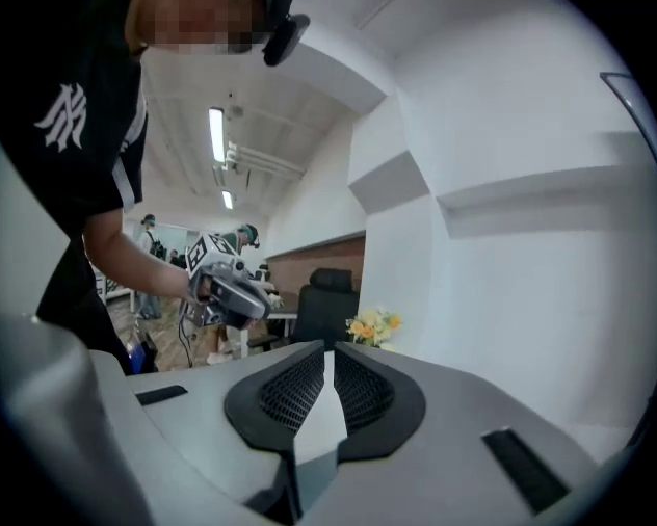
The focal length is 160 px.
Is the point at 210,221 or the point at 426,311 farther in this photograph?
the point at 210,221

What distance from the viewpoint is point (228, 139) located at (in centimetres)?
173.3

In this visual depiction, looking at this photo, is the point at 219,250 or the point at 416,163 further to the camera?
the point at 416,163

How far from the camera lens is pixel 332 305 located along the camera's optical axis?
1078 millimetres

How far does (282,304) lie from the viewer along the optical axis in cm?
143.8

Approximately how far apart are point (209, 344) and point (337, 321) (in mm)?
1329

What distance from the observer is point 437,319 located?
0.539 metres

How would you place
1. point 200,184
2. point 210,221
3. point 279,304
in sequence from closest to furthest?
point 279,304, point 200,184, point 210,221

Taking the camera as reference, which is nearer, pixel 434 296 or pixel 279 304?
pixel 434 296

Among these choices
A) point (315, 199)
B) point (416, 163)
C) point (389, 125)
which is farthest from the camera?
point (315, 199)

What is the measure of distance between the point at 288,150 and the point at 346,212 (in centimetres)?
196.9

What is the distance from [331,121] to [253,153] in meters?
1.240

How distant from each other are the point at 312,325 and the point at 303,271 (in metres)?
1.192

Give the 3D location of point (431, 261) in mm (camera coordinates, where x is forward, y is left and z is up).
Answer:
(535, -397, 6)

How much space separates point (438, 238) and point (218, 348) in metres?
1.963

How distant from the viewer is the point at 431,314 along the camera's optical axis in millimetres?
523

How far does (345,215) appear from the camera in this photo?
1.219m

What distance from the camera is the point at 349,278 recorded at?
1071 mm

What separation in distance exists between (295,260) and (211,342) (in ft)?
5.385

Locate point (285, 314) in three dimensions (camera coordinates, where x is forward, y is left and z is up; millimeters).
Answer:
(1290, 373, -444)

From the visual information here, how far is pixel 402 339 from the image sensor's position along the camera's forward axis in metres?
0.586

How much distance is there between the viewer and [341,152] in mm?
1420

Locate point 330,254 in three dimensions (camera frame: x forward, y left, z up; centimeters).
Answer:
(161.8, -1.6, 9.2)
